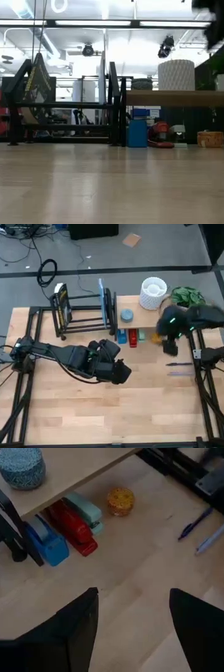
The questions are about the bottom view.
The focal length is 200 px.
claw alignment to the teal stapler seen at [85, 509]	left: 72 mm, then up: 16 mm
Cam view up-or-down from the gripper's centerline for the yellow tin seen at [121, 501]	up
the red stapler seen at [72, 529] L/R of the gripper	left
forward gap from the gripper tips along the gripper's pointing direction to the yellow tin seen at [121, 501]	378 mm
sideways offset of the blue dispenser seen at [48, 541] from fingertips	left: 135 mm
